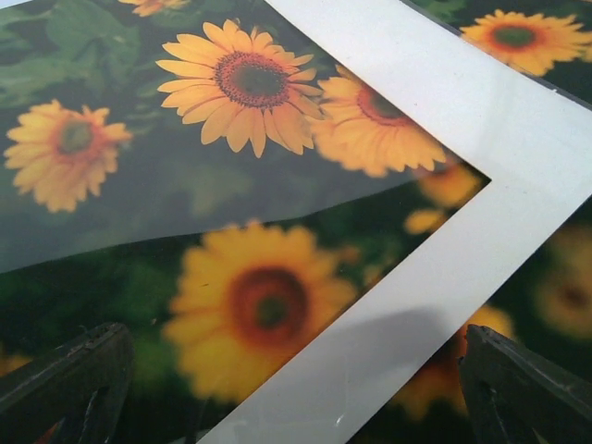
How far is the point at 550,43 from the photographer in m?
0.18

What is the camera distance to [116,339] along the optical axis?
0.286 ft

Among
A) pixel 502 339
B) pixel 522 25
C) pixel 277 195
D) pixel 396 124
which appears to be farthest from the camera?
pixel 522 25

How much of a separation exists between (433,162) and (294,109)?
2.27 inches

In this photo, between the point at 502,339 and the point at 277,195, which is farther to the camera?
the point at 277,195

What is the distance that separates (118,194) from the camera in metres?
0.12

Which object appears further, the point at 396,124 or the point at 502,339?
the point at 396,124

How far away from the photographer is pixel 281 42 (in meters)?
0.16

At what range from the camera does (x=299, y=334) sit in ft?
0.35

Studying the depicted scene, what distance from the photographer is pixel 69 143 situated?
12.6cm

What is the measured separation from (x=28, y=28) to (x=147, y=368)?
0.15m

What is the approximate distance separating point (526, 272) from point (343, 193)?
0.218 feet

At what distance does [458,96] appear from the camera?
15.5cm

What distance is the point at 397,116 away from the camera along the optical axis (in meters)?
0.15

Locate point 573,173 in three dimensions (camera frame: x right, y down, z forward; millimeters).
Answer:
(110, -18, 140)

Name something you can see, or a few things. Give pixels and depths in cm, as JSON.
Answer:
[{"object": "mat", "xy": [444, 251], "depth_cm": 12.3}]

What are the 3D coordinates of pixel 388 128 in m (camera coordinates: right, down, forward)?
(0.038, -0.036, 0.144)

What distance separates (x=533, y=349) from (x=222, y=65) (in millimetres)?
151
